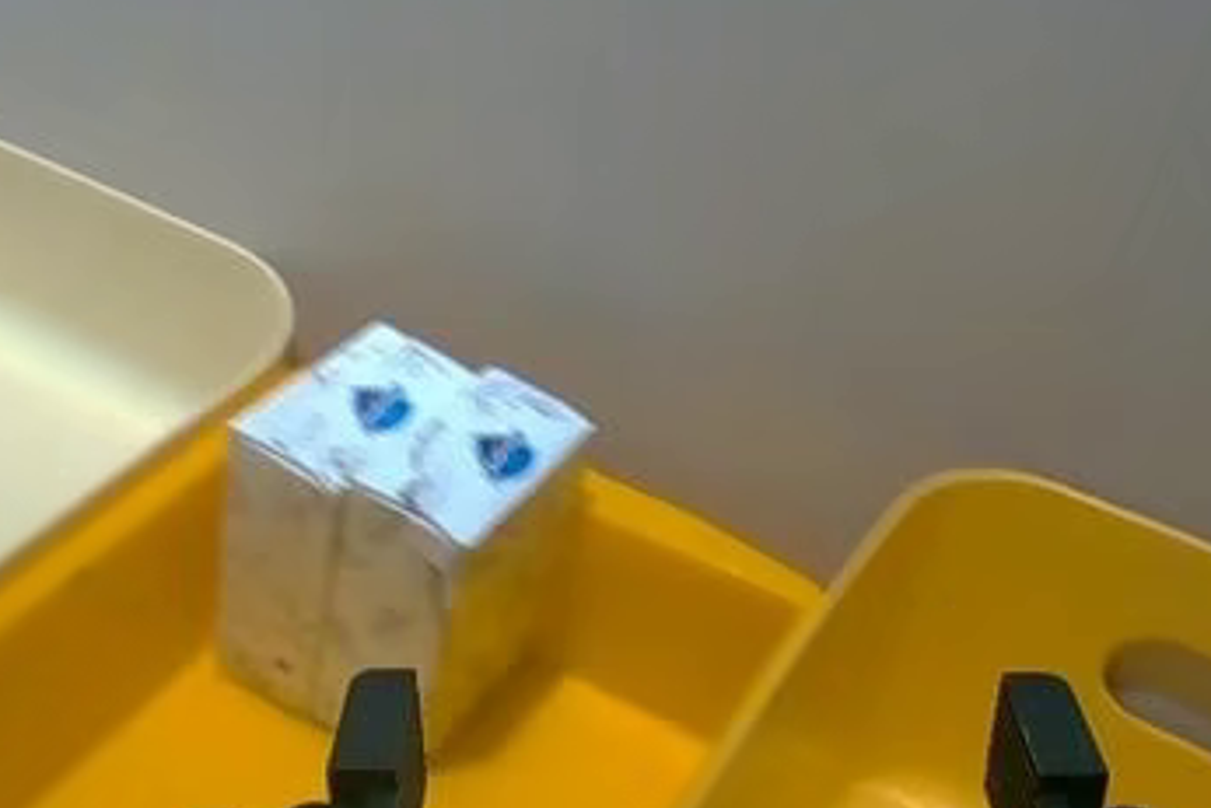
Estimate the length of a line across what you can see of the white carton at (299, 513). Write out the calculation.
Real span ≈ 10.8 cm
Opposite edges: (230, 665), (386, 325)
Span in the image = √((386 − 230)² + (665 − 325)²) = 374 px
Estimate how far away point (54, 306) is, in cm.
49.9
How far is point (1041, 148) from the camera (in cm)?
30.3
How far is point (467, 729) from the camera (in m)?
0.402
